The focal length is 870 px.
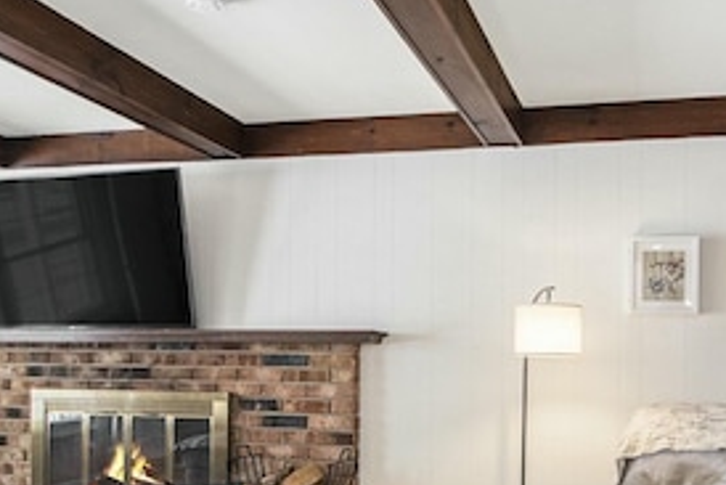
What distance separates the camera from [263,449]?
4360 mm

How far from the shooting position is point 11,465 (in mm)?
4849

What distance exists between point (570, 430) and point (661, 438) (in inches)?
23.9

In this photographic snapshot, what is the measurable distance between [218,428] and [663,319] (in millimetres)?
2270

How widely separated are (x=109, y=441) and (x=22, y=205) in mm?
1323

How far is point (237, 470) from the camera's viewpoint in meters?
4.37

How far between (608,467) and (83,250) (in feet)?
9.45

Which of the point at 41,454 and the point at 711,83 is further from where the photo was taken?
the point at 41,454

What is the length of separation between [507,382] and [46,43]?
237 centimetres

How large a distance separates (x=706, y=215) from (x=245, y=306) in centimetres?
234

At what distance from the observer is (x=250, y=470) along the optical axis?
14.3ft

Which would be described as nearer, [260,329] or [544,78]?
[544,78]

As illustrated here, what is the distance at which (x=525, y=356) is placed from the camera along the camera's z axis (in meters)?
3.99

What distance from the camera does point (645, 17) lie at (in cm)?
301

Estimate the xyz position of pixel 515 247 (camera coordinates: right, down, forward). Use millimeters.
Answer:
(742, 33, 4148)

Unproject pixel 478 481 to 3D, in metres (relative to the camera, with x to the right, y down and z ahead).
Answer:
(0.56, 1.15, 4.05)

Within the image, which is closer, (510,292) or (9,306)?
(510,292)

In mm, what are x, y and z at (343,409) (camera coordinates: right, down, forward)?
(-91, 832, 4254)

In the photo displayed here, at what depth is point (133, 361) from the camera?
4.68 meters

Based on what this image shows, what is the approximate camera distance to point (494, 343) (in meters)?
4.12

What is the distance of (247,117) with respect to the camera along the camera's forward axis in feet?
14.8
